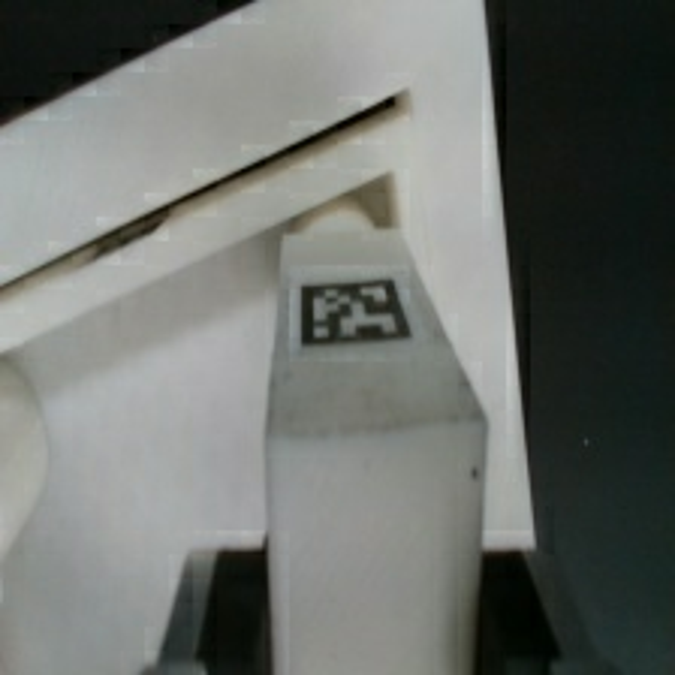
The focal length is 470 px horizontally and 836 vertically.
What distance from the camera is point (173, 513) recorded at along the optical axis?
166 mm

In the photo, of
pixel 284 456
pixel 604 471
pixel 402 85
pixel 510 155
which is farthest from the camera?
pixel 604 471

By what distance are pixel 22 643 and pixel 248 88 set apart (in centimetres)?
14.2

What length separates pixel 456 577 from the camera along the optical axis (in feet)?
0.222

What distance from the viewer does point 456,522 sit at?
0.066m

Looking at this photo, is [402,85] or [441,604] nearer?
[441,604]

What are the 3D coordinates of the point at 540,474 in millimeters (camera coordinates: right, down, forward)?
(72, 29, 172)

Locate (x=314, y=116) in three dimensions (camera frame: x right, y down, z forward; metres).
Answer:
(-0.007, -0.032, 0.123)

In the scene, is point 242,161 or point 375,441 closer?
point 375,441

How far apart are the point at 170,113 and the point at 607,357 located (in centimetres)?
14.8

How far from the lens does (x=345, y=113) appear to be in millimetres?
124

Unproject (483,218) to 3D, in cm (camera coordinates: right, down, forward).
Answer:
(3.8, -1.7, 13.0)

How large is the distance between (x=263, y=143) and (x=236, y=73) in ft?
0.038

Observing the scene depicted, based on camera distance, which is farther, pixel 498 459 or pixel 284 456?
pixel 498 459

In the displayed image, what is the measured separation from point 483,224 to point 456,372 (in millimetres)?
66

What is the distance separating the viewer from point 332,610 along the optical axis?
66 mm

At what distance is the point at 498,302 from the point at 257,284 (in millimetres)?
75

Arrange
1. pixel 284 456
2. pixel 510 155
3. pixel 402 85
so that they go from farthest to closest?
pixel 510 155
pixel 402 85
pixel 284 456

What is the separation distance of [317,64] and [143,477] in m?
0.100

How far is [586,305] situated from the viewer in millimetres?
163

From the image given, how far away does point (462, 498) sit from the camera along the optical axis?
65 millimetres

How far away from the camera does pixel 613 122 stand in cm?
15.4

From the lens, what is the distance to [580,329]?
16.5 cm
